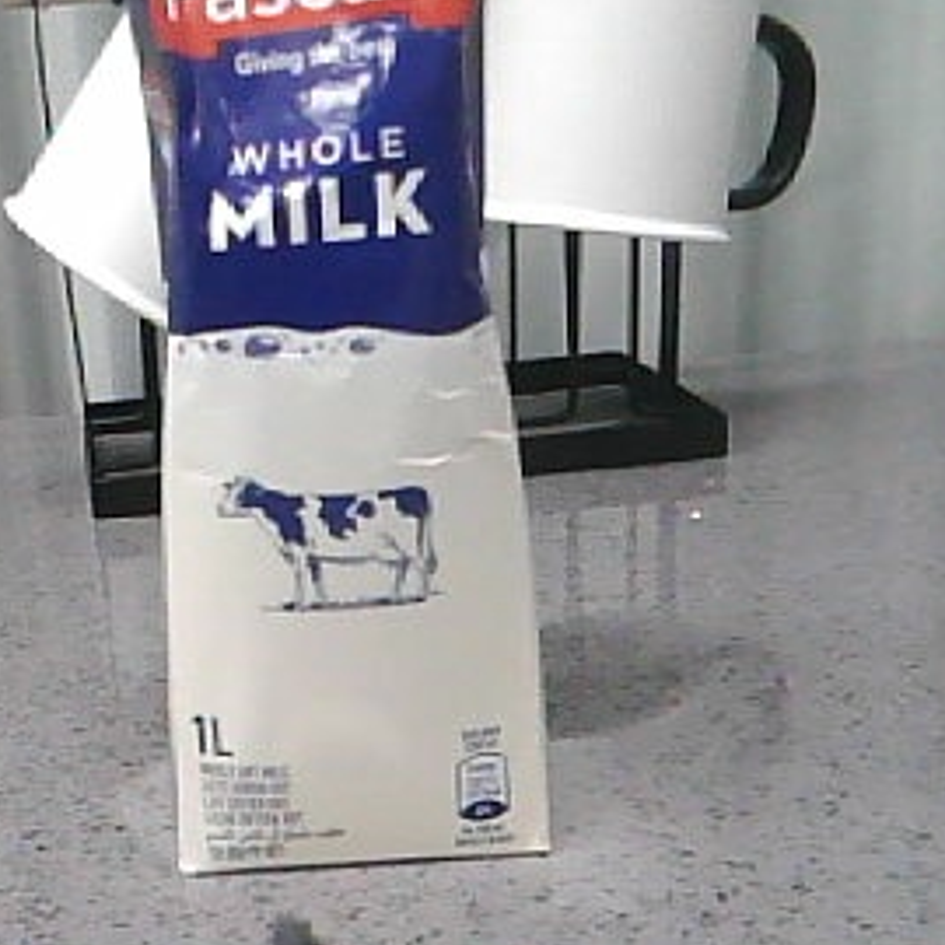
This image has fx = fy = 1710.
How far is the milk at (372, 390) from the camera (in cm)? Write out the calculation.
Physical size ≈ 6.0 cm
Endpoints: (164, 404), (507, 381)
Apparent size = √((507 − 164)² + (404 − 381)²) = 344 px
Depth = focal length × physical size ÷ apparent size = 1710 × 6.0 ÷ 344 = 29.8 cm
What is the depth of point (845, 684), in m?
0.42
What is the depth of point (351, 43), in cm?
27.7
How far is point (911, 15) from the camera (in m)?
0.73
